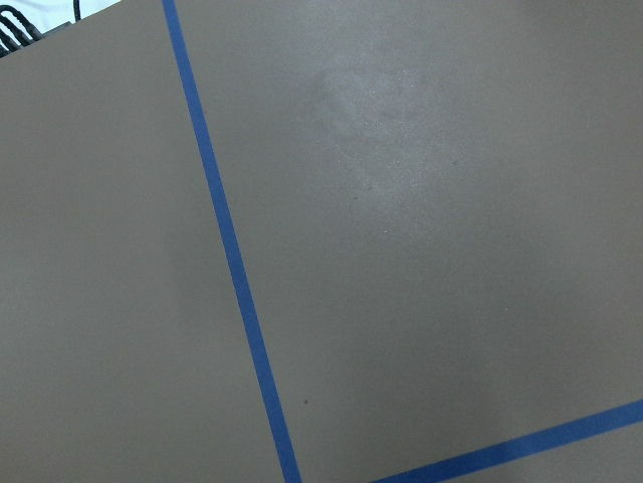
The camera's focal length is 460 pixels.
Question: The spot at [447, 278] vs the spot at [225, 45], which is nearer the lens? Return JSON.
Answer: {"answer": "spot at [447, 278]"}

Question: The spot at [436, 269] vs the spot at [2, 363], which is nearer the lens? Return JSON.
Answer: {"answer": "spot at [436, 269]"}

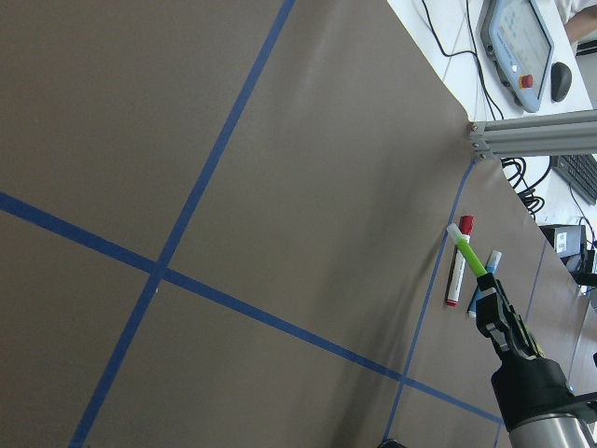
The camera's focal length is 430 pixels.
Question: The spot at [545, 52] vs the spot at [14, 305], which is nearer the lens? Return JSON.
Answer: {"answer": "spot at [14, 305]"}

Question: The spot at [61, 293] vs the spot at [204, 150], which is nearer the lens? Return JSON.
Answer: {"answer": "spot at [61, 293]"}

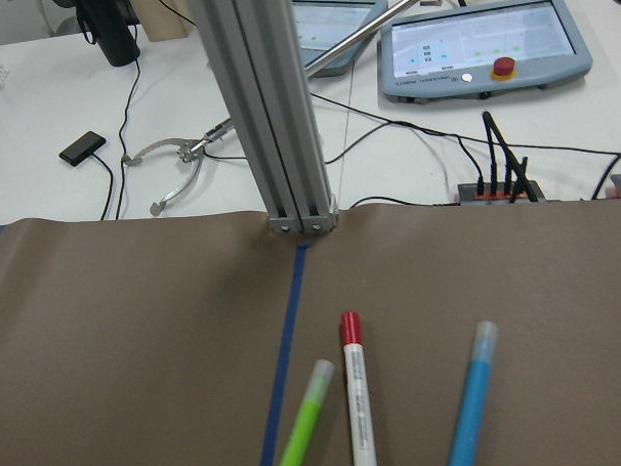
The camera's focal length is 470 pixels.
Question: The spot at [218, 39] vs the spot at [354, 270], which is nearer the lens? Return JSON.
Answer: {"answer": "spot at [218, 39]"}

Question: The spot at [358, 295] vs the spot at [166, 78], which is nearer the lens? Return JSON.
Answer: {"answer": "spot at [358, 295]"}

